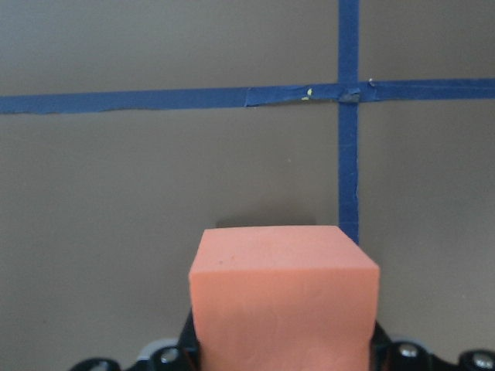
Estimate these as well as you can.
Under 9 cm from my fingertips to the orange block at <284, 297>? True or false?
true
